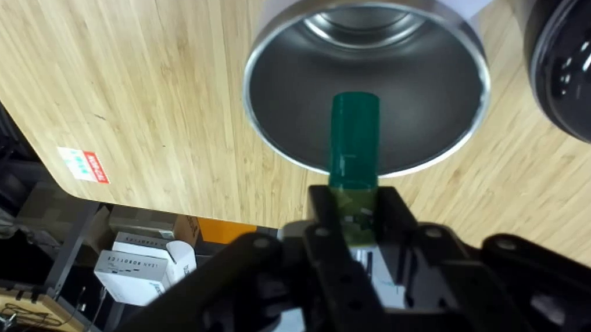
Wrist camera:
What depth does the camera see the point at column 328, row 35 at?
Approximately 242 mm.
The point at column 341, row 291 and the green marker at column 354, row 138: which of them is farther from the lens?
The green marker at column 354, row 138 is the more distant one.
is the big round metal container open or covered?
it's open at the top, so you can see inside.
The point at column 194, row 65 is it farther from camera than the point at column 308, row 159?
yes
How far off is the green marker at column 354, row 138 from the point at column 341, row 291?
I get 79 mm.
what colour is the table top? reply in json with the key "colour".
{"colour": "light brown"}
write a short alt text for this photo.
a black robot gripper holds an object over an open metal container on a wooden table.
